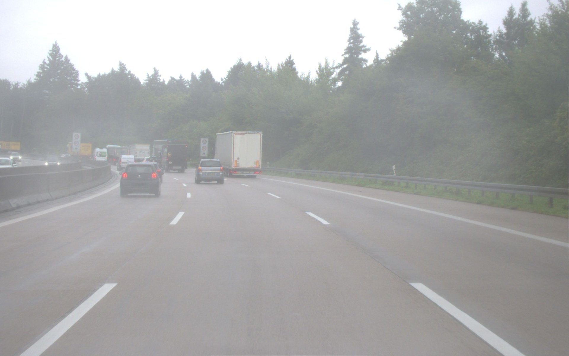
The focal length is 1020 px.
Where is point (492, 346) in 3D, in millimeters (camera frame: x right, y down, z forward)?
(1744, 1415, 8423)

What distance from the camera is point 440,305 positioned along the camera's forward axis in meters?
10.9

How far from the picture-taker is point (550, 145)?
147 feet

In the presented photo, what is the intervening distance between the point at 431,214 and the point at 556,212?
3740 millimetres

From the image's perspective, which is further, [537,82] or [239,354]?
[537,82]

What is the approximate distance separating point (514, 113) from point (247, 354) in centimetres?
5657

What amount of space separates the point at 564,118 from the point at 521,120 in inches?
401

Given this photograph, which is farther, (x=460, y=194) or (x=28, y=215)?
(x=460, y=194)

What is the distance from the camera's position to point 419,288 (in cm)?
1230

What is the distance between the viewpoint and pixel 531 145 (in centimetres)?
4849

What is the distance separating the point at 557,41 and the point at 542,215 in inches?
968

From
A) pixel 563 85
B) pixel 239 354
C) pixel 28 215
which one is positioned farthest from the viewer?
pixel 563 85

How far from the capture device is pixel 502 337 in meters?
8.84

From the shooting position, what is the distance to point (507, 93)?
63569mm

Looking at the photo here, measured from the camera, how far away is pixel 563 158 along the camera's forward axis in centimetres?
4349

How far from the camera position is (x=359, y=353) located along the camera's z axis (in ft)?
26.5

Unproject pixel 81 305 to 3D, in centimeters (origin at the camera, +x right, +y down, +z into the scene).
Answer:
(-211, 136, 1065)

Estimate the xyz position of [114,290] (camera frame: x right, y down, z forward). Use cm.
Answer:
(-200, 136, 1204)

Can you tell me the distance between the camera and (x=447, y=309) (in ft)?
34.8

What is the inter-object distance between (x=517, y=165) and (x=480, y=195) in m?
10.7

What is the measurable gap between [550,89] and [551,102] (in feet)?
4.67

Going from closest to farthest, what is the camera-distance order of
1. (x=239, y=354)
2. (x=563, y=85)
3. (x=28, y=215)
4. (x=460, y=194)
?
(x=239, y=354) → (x=28, y=215) → (x=460, y=194) → (x=563, y=85)

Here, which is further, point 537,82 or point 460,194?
point 537,82
